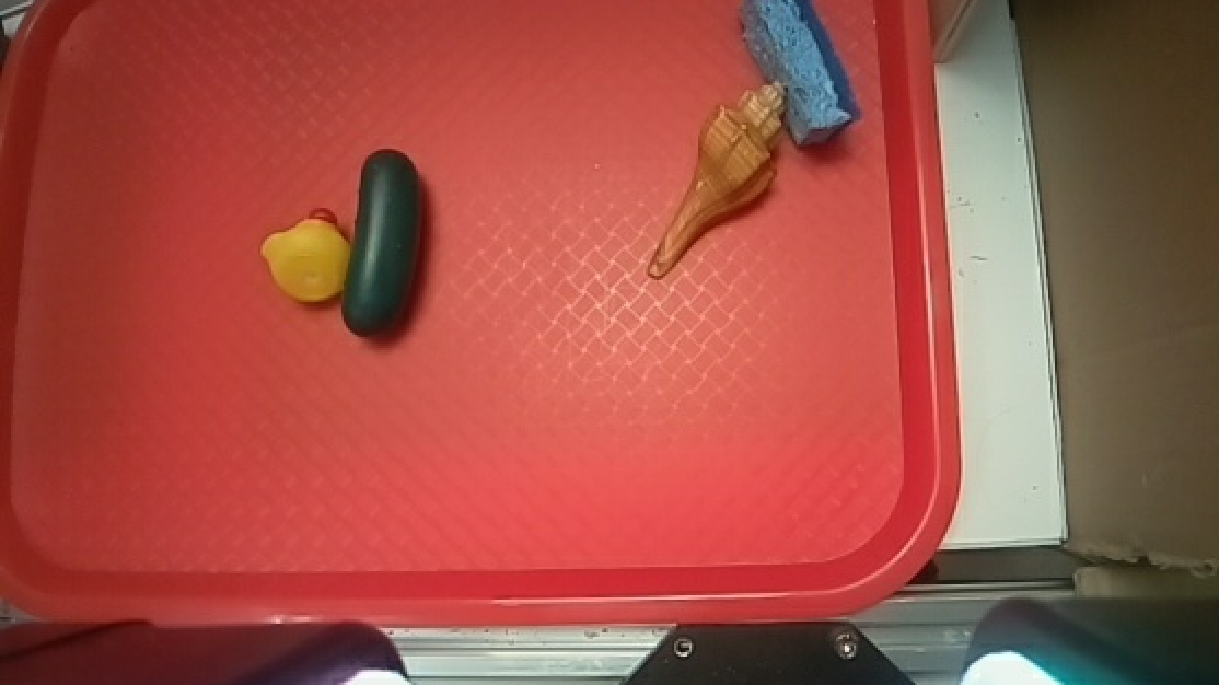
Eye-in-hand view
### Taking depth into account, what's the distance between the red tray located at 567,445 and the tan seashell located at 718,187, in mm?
around 120mm

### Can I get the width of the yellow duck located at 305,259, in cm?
around 3.4cm

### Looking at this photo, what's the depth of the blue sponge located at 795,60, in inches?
around 11.1in

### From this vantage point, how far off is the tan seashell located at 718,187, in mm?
around 289mm

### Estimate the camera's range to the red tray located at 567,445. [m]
around 0.293m

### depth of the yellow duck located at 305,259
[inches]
around 11.1in

